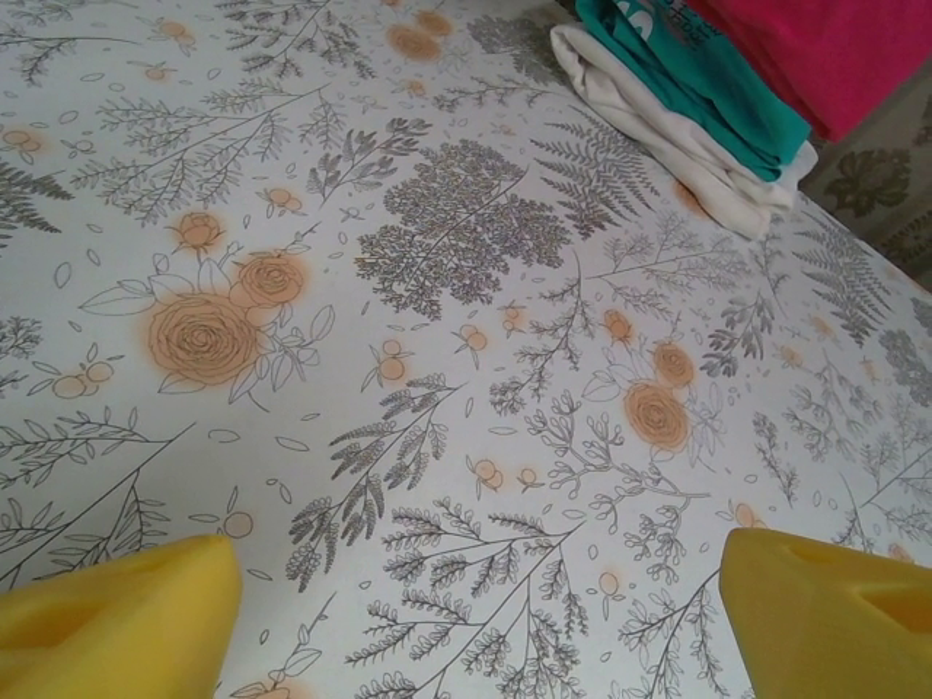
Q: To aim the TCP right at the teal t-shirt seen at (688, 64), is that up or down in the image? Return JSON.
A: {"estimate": "up"}
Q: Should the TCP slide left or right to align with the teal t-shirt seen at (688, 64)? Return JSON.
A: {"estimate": "right"}
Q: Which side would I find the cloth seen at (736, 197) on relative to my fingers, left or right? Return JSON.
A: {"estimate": "right"}
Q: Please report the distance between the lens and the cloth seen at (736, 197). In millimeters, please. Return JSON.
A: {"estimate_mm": 419}
